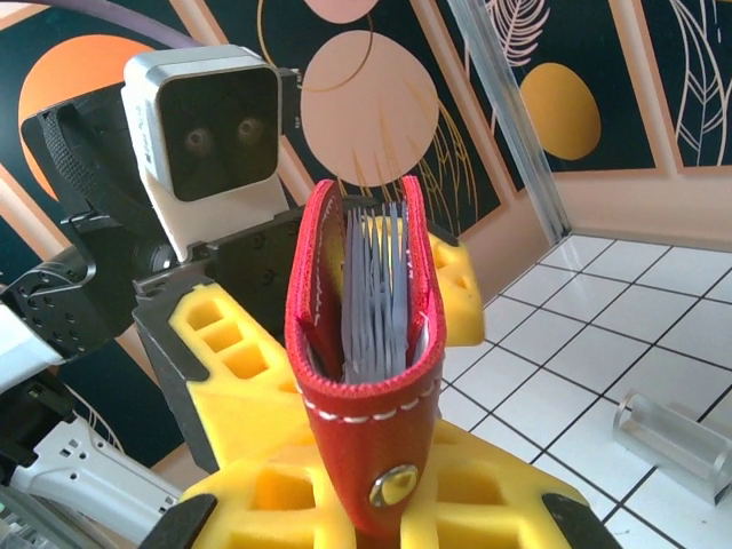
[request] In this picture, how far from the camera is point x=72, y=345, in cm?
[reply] 27 cm.
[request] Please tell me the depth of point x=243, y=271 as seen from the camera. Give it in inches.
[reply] It's about 7 in away.
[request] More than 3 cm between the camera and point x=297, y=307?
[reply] yep
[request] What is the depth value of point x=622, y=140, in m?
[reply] The camera is 0.72 m from point x=622, y=140.
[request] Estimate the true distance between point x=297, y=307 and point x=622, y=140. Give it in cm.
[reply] Around 81 cm.
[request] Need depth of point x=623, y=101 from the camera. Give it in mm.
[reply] Point x=623, y=101 sits about 677 mm away.
